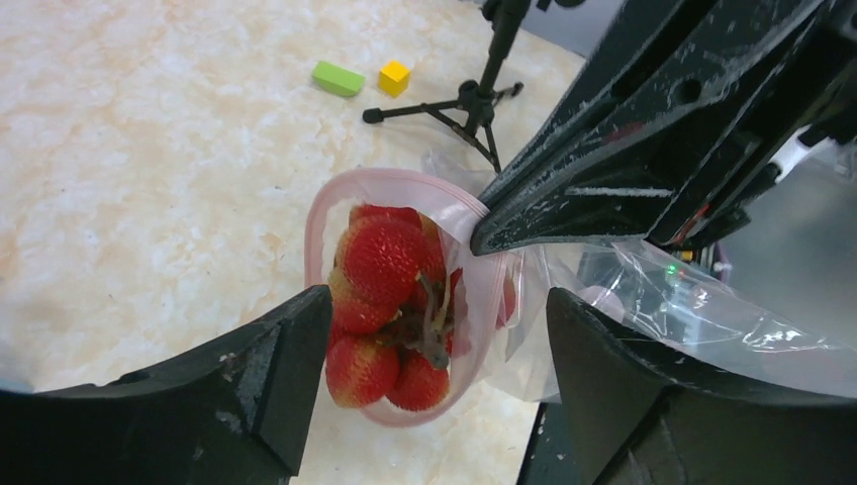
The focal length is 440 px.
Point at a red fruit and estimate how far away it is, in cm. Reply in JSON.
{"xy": [361, 369], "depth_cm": 18.9}
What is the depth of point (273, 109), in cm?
46.1
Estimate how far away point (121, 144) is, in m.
0.411
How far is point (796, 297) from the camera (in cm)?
47.8
